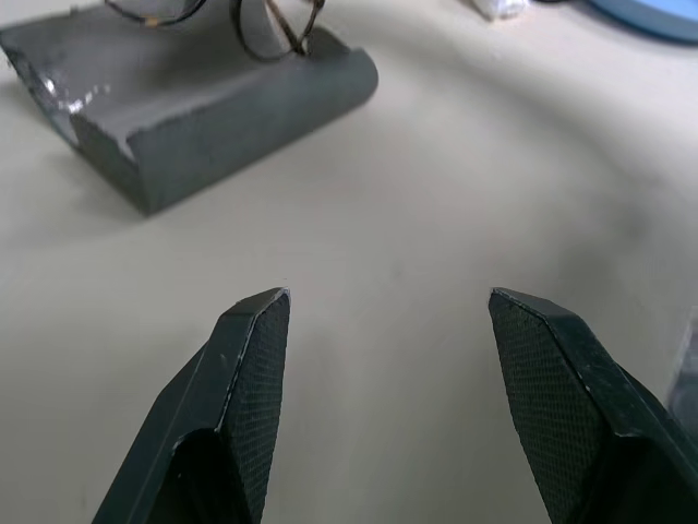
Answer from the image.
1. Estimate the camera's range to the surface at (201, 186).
~19.7 cm
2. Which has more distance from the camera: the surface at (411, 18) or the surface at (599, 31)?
the surface at (599, 31)
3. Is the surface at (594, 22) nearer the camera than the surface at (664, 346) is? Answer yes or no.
no
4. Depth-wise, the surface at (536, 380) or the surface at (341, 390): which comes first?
the surface at (536, 380)
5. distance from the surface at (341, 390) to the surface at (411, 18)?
~33.6 cm
